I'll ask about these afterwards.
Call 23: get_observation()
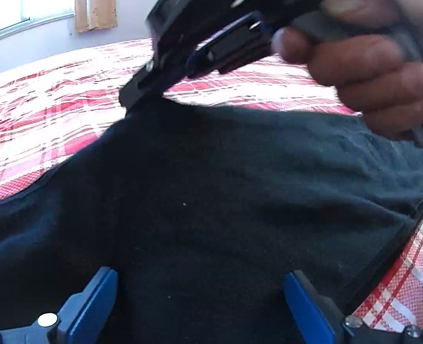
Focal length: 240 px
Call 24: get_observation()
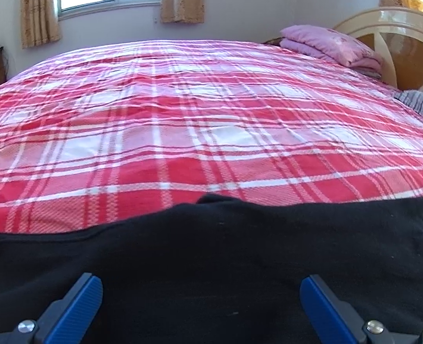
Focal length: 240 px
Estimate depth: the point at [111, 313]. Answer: about 3.5 inches
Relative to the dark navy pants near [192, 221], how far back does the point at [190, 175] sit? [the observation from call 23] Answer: about 1.0 inches
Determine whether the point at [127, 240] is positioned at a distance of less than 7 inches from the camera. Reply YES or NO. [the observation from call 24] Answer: YES
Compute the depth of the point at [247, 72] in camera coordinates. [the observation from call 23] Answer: about 19.4 inches
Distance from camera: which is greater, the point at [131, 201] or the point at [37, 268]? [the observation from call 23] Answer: the point at [131, 201]
